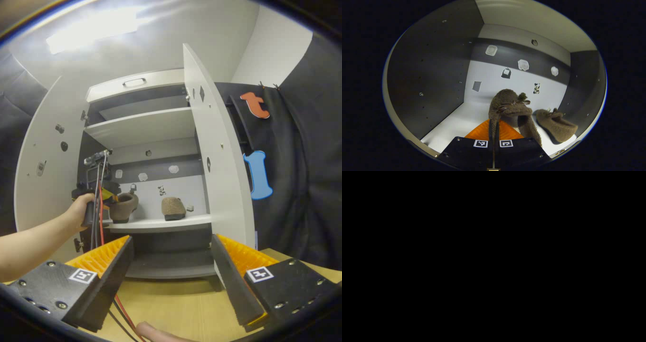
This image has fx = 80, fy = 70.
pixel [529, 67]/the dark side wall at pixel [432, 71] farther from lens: Pixel [529, 67].
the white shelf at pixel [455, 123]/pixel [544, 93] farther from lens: Pixel [544, 93].
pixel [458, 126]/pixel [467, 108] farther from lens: Pixel [467, 108].
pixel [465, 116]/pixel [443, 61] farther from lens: Pixel [465, 116].
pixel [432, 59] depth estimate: 0.09 meters.
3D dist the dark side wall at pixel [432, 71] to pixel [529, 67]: 0.29 meters.
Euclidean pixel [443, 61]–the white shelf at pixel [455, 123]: 0.19 meters.
